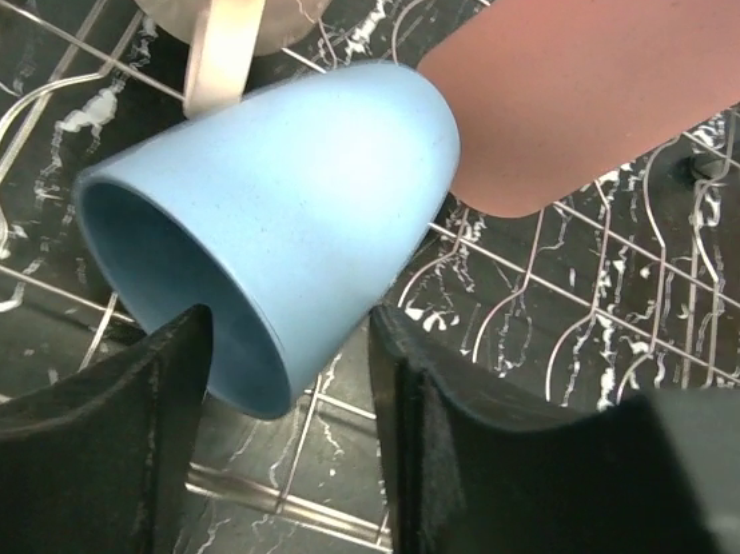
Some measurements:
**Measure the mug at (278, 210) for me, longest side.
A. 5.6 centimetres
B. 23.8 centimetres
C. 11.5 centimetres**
C. 11.5 centimetres

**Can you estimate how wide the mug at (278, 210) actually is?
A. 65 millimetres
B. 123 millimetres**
A. 65 millimetres

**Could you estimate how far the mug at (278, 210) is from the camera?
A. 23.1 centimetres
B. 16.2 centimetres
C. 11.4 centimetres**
C. 11.4 centimetres

